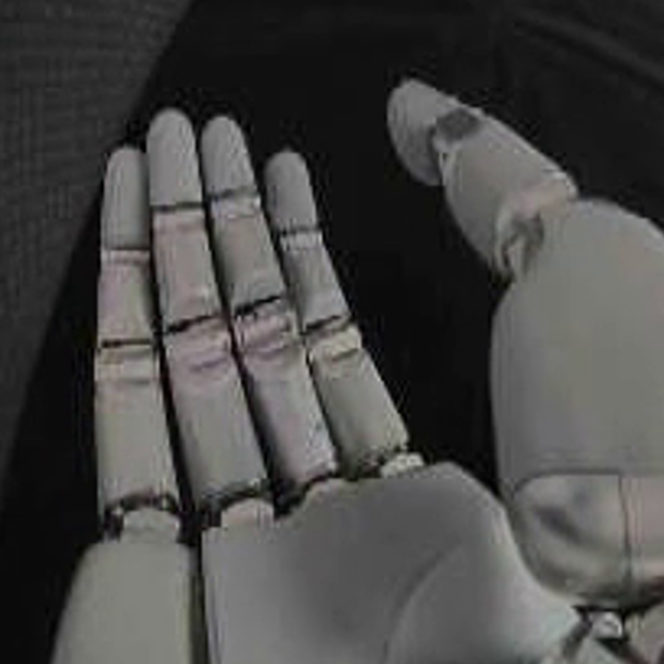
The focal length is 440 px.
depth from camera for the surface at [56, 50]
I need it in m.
0.187
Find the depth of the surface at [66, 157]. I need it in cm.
22.6
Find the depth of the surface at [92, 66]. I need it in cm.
22.3
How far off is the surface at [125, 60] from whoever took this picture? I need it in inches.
10.1
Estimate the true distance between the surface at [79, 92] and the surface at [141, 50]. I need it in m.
0.074
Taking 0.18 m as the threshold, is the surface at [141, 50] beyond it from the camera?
yes
